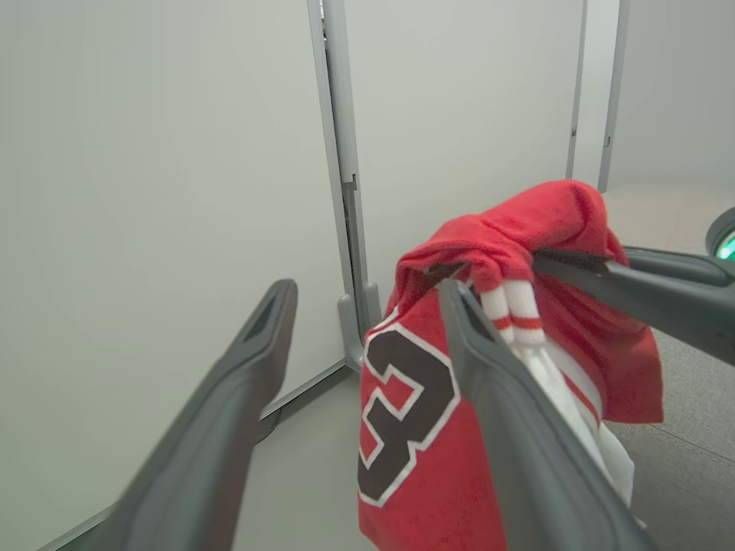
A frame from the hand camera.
**Question:** Tell me by how much the spot at column 299, row 480 is farther from the camera than the spot at column 60, row 194. (Unit: millimetres)
**Answer:** 241

**Question:** I need to know if the jersey @ column 417, row 429 is closer than 72 millimeters to the camera. Write 1 for yes and 0 for no.
**Answer:** 0

**Question:** What's nearer the camera in this picture, the spot at column 643, row 487 or the spot at column 293, row 151?
**Answer:** spot at column 643, row 487

